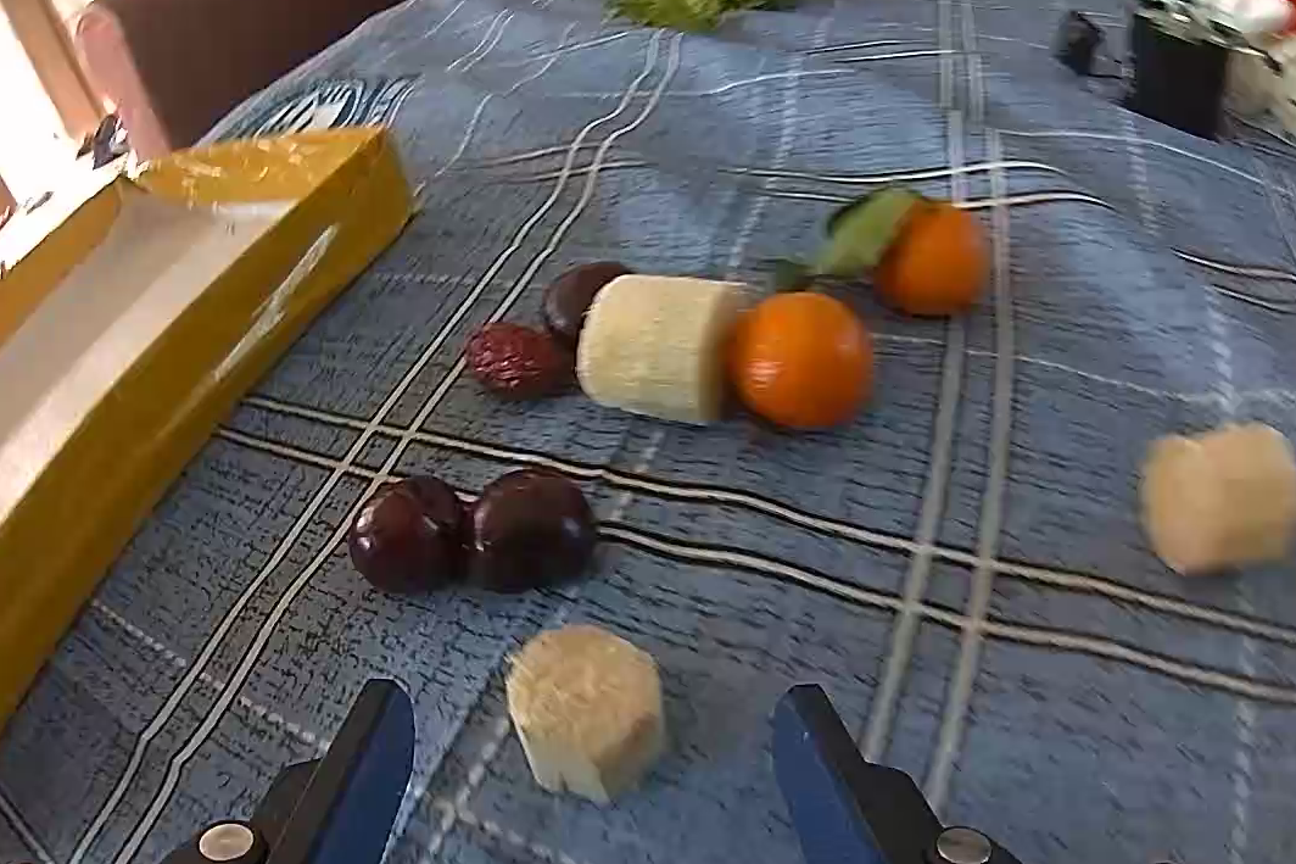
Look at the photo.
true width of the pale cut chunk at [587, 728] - 2.8 cm
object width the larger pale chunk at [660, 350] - 3.5 cm
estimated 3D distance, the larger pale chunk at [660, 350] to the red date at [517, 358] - 4.6 cm
